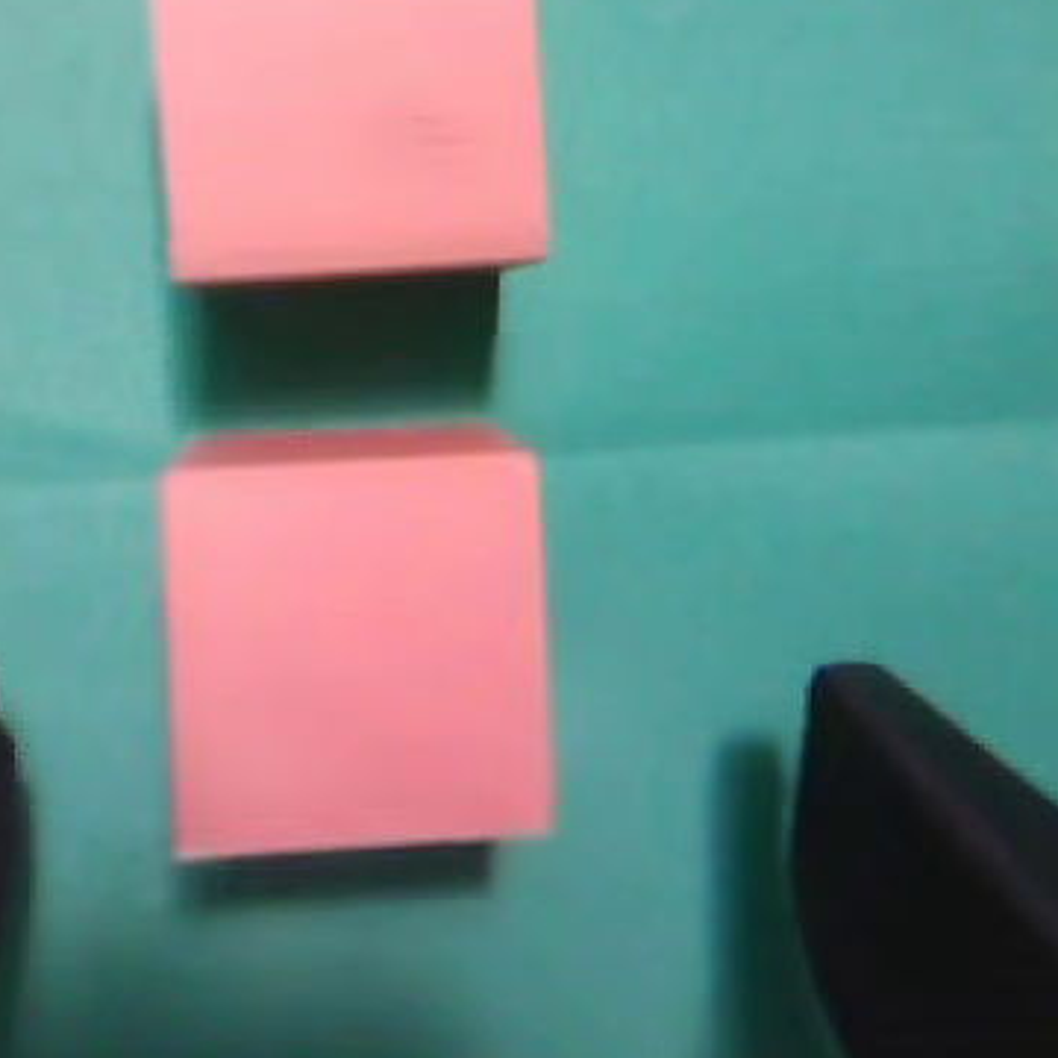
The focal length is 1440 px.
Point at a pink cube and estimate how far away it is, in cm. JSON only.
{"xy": [351, 574], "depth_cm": 11.3}
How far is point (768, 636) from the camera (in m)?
0.146
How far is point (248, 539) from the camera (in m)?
0.113
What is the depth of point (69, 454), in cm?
14.1
